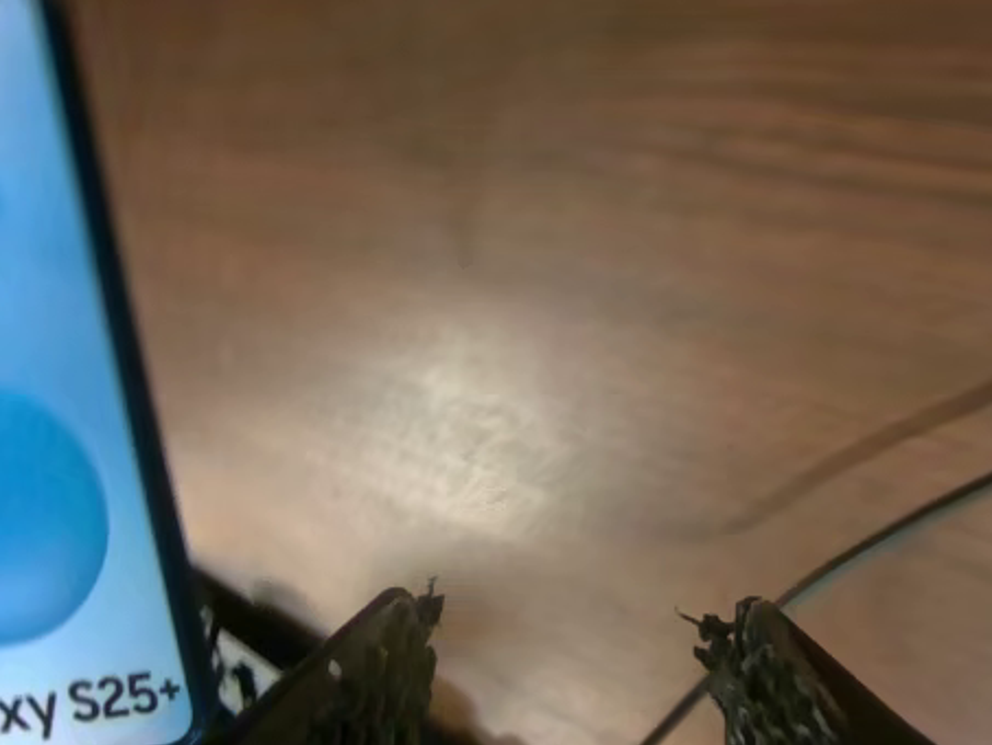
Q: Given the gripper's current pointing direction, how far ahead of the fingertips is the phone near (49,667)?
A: About 0.037 m.
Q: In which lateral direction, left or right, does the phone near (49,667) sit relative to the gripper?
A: Looks like left.
